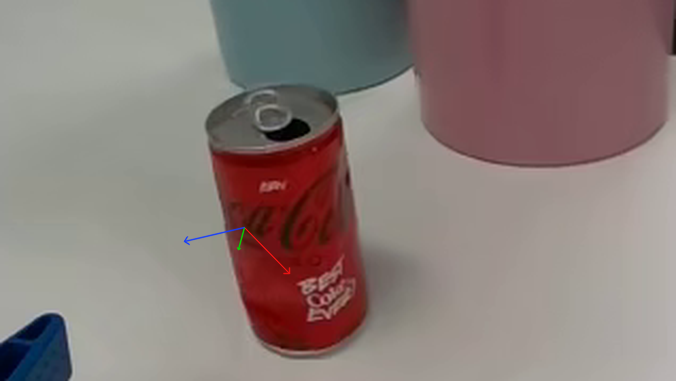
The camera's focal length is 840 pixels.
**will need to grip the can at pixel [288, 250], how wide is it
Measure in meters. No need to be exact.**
0.05

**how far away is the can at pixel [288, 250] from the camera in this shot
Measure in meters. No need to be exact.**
0.32

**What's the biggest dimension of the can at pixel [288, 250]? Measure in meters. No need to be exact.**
0.11

